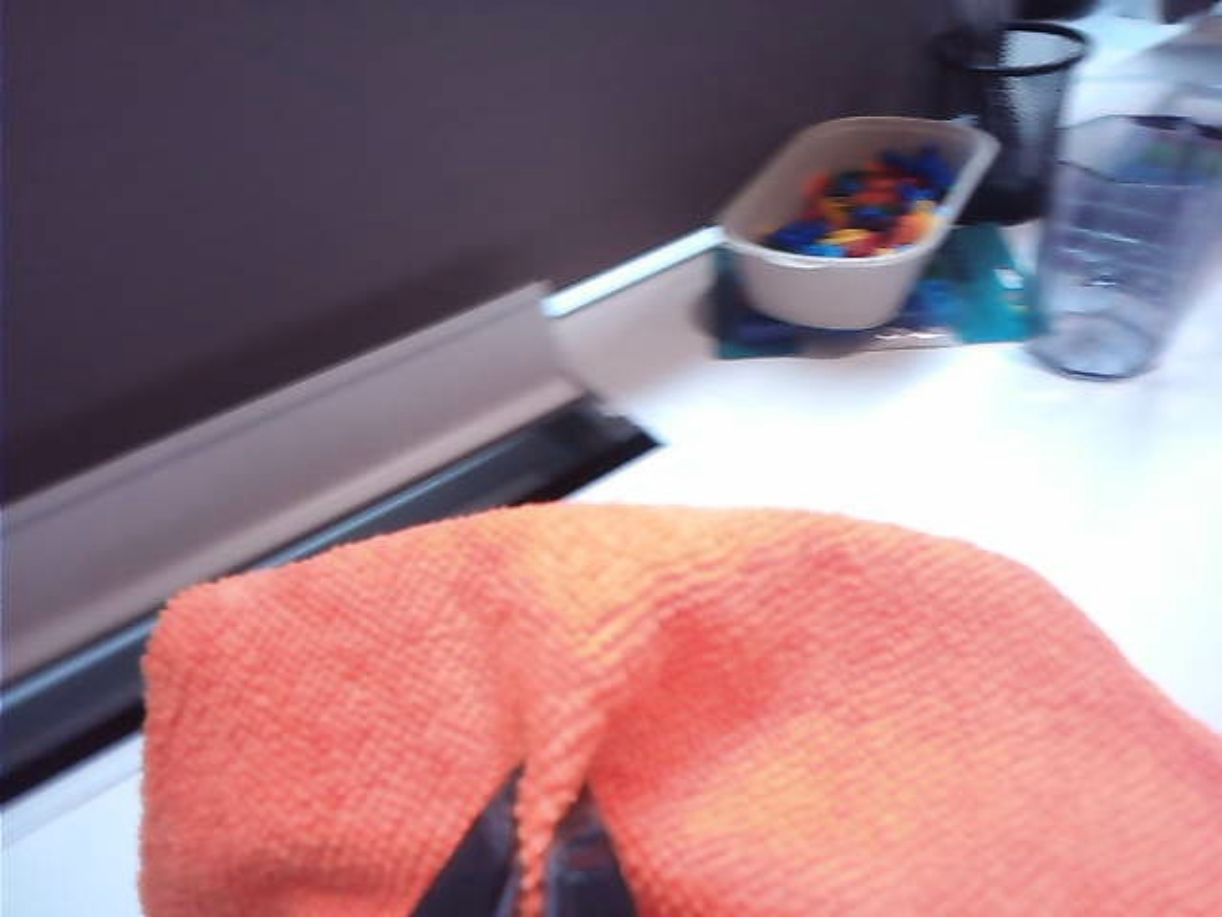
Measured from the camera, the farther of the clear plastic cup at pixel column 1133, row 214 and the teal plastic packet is the teal plastic packet.
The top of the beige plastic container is 2.4 in above the table.
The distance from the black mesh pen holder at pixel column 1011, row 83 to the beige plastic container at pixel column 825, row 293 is 7.4 in.
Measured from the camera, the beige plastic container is 16.6 in away.
